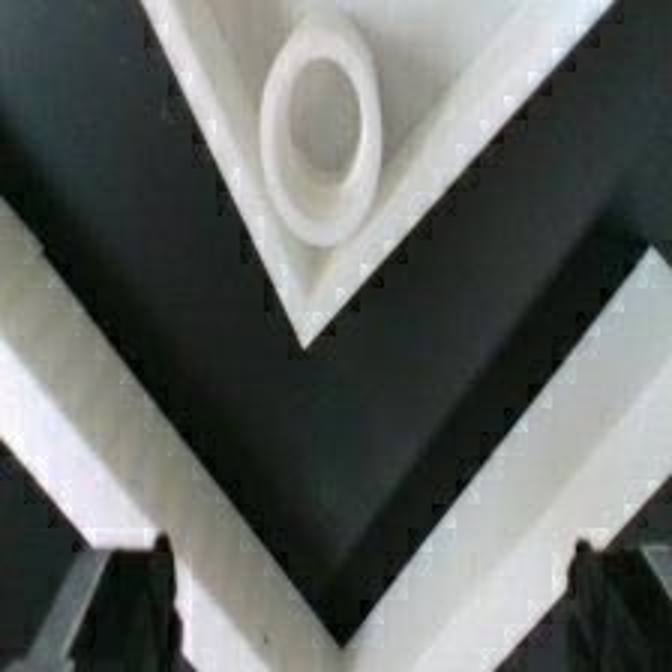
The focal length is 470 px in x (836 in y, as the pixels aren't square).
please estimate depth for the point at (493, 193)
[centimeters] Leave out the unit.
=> 15.3
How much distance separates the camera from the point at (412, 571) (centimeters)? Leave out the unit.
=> 18.8
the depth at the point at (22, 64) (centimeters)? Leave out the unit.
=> 15.0
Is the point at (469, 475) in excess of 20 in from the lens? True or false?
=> False
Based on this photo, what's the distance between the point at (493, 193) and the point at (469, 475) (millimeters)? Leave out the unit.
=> 62
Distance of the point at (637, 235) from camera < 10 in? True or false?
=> True
